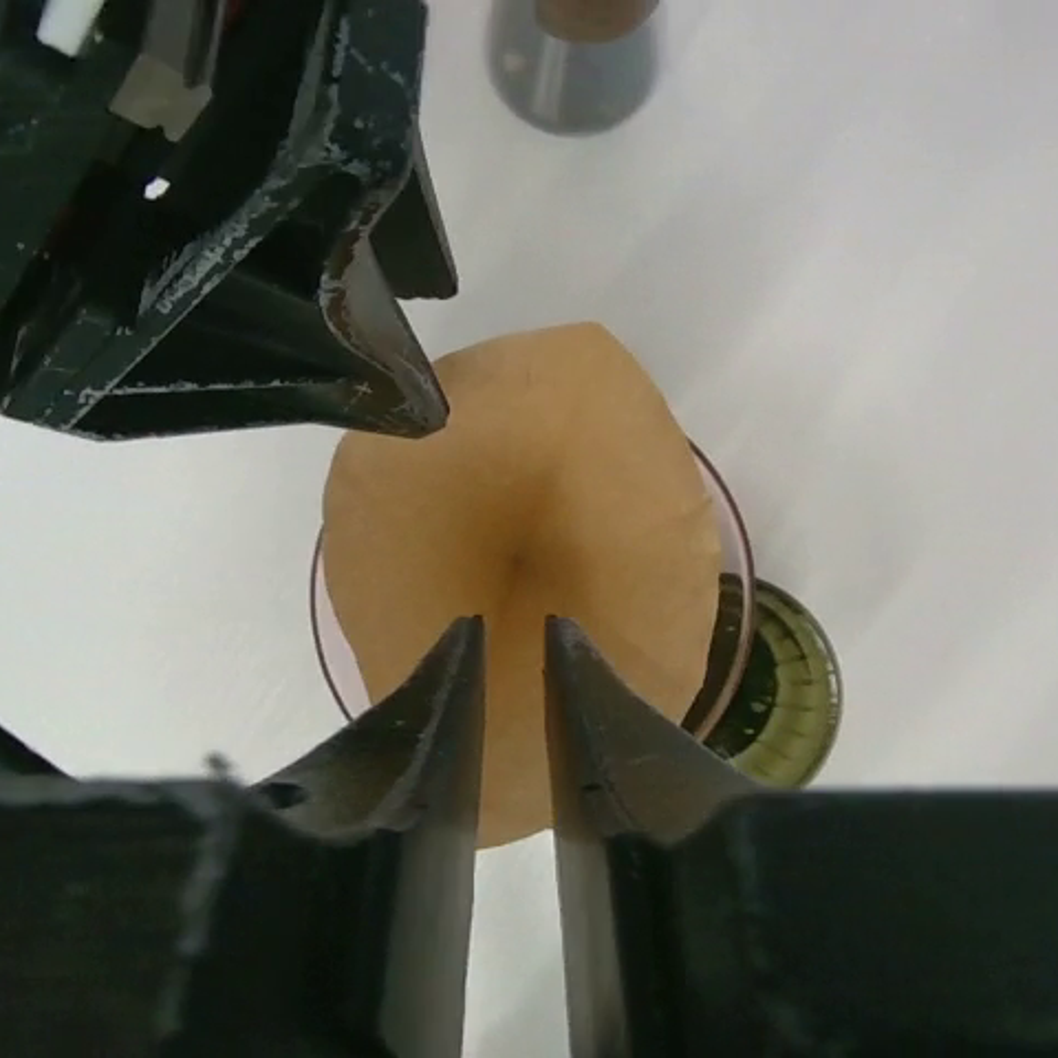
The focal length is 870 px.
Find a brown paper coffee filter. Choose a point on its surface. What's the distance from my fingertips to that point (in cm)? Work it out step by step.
Where the fingertips would meet: at (512, 634), depth ≈ 14.9 cm
Brown paper coffee filter: at (556, 501), depth ≈ 24.9 cm
Forward = object depth - fingertip depth = 24.9 - 14.9 = 10.0 cm
Right of the fingertips ≈ 1.2 cm
Down from the fingertips ≈ -2.7 cm
Distance = √(forward² + right² + down²) = √(10.0² + 1.2² + (-2.7)²) = 10.4 cm
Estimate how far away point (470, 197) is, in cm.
43.4
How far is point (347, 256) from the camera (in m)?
0.107
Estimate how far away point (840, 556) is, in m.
0.437
